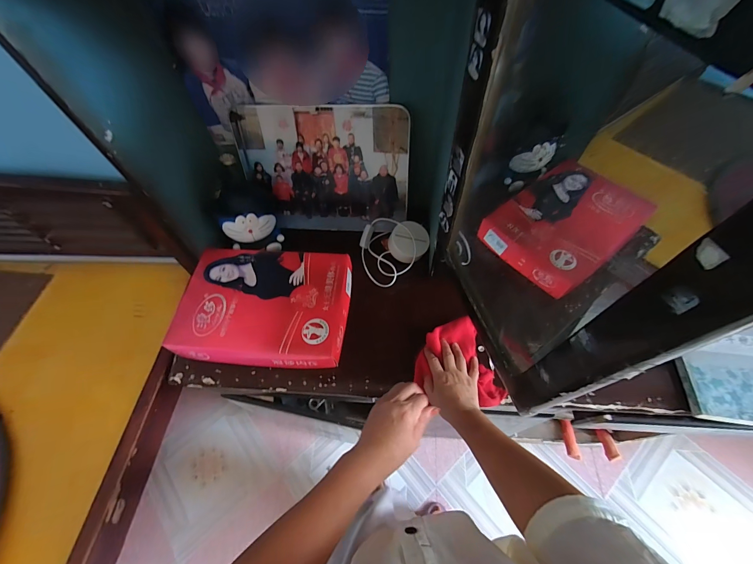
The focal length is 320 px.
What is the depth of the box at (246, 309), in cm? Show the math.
Edge pixels: (178, 304), (348, 313)
Real size ≈ 36.9 cm
Size in the image = √((348 - 178)² + (313 - 304)²) = 170 px
Depth = focal length × real size / size in the image = 320 × 36.9 / 170 = 69.5 cm
